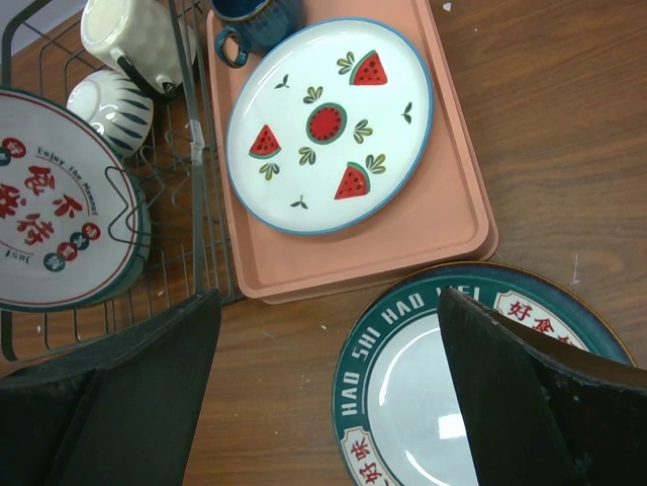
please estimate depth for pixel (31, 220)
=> From the viewpoint of this photo, pixel (31, 220) is 35.5cm away.
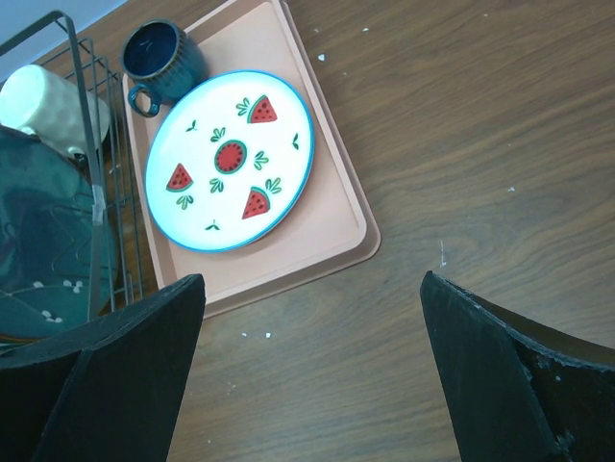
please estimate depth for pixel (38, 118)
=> From the viewpoint of this photo, pixel (38, 118) is 42.3cm away.
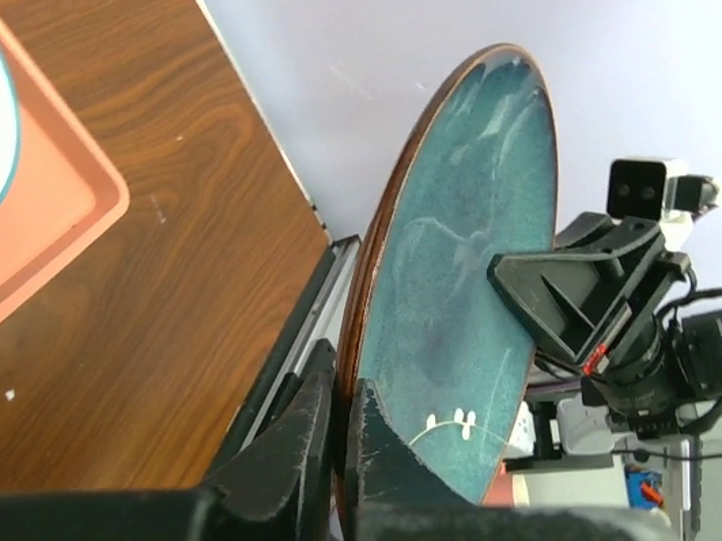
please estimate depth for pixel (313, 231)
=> From the viewpoint of this photo, pixel (313, 231) is 66.3cm away.
